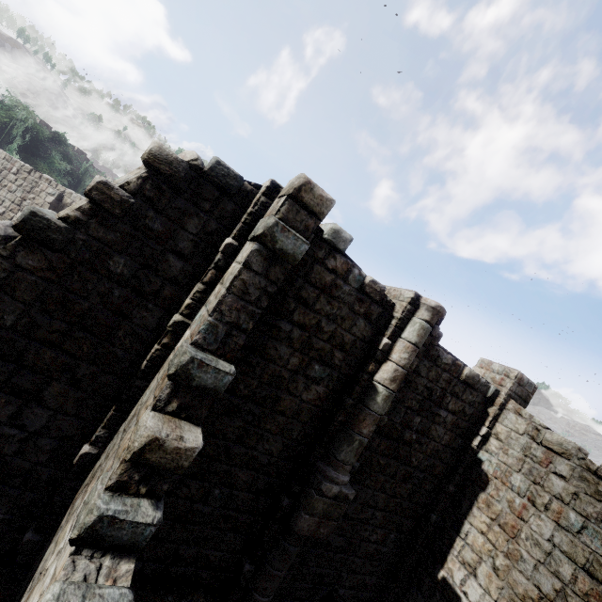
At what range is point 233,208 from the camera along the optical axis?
5703 millimetres

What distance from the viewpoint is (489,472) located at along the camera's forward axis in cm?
866

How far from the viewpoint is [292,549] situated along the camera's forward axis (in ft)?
22.3

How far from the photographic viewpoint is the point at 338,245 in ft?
21.6

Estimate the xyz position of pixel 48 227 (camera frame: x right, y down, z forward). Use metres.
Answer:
(-3.86, -1.13, 4.61)

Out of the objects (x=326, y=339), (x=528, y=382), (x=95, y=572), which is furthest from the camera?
(x=528, y=382)

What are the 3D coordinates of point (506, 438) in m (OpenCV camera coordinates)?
(6.00, 4.02, 8.78)

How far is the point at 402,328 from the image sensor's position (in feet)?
24.1

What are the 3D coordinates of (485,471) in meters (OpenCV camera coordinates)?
(5.37, 4.96, 8.74)

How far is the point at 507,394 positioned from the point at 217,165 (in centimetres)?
1020

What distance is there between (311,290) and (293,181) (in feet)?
7.77

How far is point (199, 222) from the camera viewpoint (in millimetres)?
5516

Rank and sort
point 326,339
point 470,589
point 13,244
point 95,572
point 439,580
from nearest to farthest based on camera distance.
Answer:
1. point 95,572
2. point 13,244
3. point 326,339
4. point 470,589
5. point 439,580

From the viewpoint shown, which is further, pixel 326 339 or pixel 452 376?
pixel 452 376

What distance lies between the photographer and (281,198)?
206 inches

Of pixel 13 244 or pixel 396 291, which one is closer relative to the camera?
pixel 13 244

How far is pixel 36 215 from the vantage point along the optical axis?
4531 millimetres

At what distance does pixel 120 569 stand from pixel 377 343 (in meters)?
5.87

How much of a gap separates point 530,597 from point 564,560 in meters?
1.15

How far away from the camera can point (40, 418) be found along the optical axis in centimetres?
506

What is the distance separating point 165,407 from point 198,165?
13.2 ft

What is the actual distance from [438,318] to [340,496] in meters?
4.84
